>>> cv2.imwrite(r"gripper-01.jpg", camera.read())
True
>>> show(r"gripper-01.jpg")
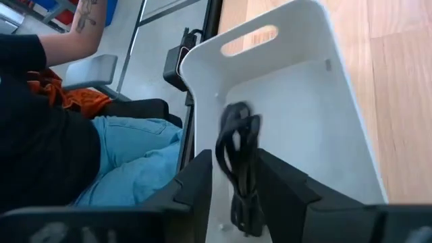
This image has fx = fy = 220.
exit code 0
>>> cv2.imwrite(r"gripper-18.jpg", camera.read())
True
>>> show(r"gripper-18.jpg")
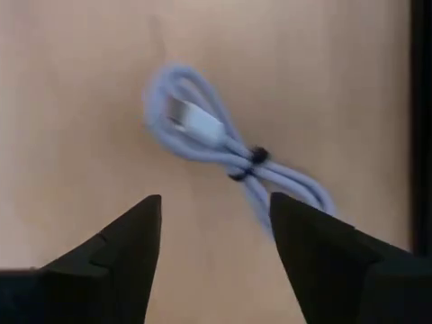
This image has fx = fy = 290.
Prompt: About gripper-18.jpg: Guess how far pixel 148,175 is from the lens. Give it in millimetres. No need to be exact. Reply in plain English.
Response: That's 157 millimeters.

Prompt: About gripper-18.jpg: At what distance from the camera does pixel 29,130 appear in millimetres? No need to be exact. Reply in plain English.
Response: 143 millimeters from the camera.

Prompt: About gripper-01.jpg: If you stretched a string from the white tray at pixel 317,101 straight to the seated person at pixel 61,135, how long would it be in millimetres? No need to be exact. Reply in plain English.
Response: Somewhere around 631 millimeters.

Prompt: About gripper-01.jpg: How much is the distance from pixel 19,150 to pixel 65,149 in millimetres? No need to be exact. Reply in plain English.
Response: I get 100 millimeters.

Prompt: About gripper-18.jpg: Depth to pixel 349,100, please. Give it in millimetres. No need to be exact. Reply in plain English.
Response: The depth is 151 millimeters.

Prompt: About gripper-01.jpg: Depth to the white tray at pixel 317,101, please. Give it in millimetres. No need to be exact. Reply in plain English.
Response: 215 millimeters from the camera.

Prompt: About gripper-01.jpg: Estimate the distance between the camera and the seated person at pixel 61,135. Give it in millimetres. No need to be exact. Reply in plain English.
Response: Roughly 579 millimeters from the viewpoint.

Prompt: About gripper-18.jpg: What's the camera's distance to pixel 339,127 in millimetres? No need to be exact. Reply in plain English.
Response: Approximately 155 millimeters.

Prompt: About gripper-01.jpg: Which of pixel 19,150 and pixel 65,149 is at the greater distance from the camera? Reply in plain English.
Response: I'd go with pixel 65,149.

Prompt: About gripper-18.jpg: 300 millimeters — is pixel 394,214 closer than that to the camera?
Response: yes

